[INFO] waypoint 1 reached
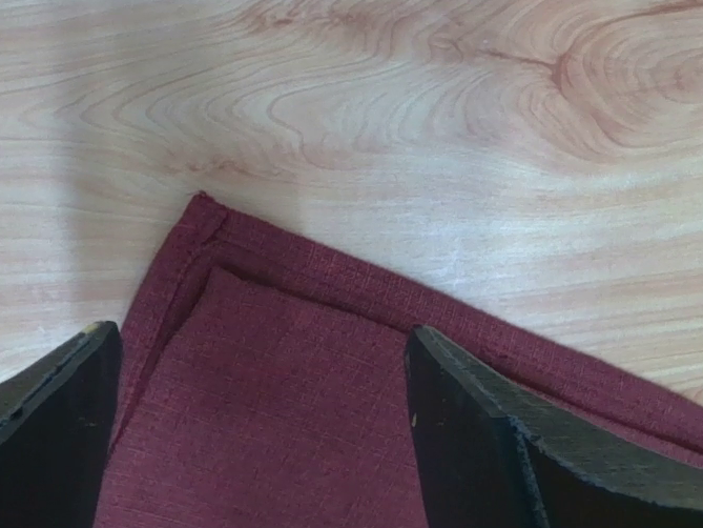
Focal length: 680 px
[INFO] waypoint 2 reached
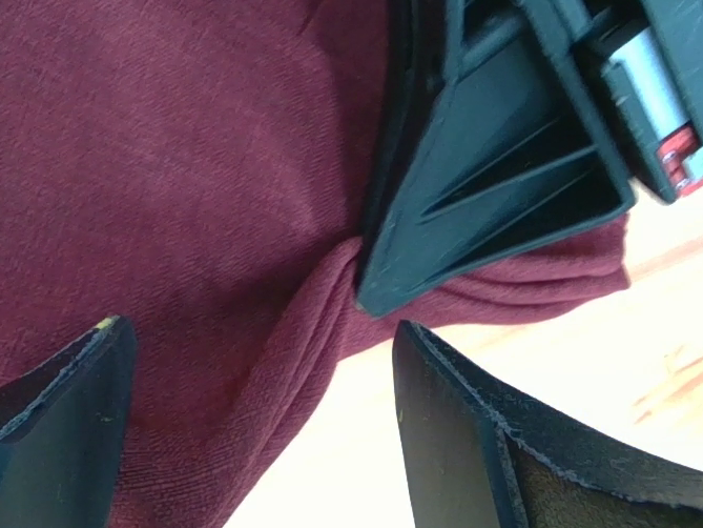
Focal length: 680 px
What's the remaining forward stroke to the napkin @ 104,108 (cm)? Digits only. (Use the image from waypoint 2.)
6.3
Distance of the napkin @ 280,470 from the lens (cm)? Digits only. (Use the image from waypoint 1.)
21.2
